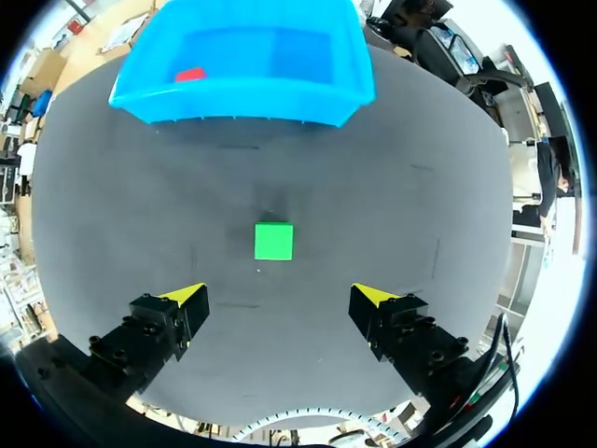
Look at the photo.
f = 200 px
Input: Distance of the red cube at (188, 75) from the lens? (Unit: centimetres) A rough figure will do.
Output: 14 cm
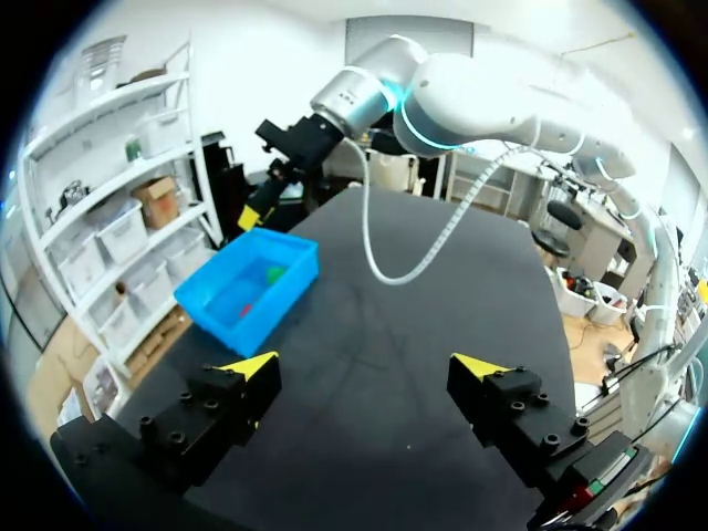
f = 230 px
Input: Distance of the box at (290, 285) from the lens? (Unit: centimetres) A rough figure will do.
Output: 36 cm
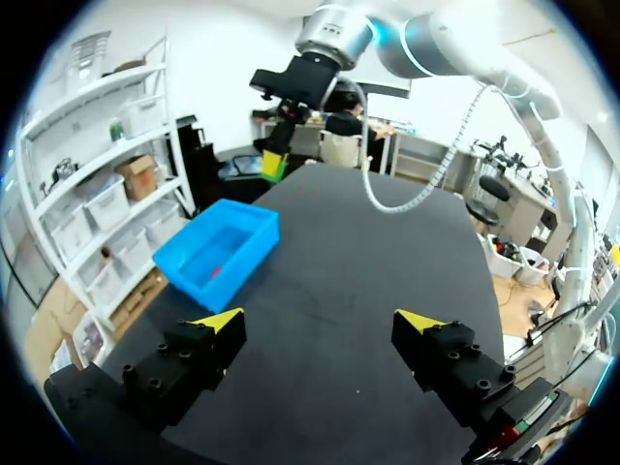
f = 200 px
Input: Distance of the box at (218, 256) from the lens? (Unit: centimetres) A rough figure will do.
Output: 40 cm
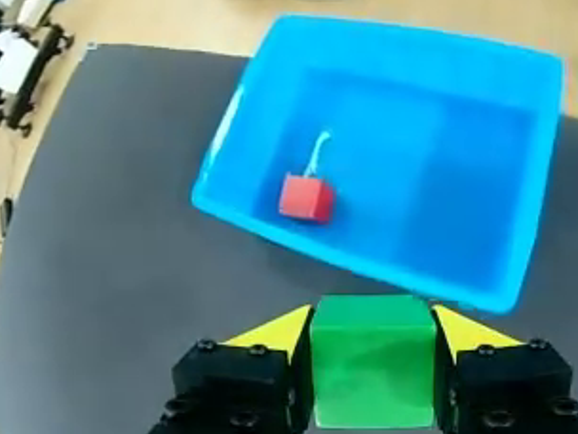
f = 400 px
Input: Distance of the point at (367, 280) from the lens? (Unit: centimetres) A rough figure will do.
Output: 29 cm
